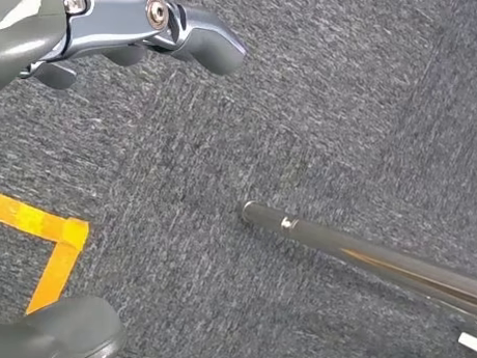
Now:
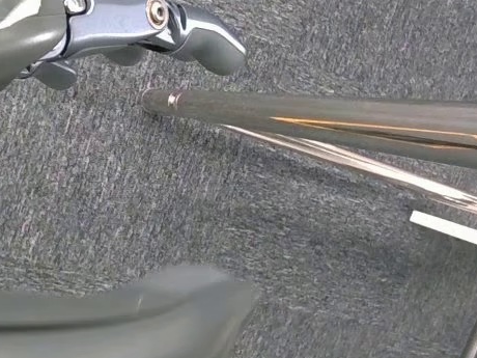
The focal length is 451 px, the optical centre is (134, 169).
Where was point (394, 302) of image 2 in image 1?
out of view
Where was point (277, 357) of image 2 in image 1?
out of view
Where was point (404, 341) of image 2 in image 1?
out of view
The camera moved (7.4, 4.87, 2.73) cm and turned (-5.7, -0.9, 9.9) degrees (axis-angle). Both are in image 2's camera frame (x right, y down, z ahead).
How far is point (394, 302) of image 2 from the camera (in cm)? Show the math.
Match in image 1: out of view, so can't triangulate
Depth ≈ 103.0 cm
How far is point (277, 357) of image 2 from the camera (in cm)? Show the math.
Match in image 1: out of view, so can't triangulate
Depth ≈ 96.4 cm
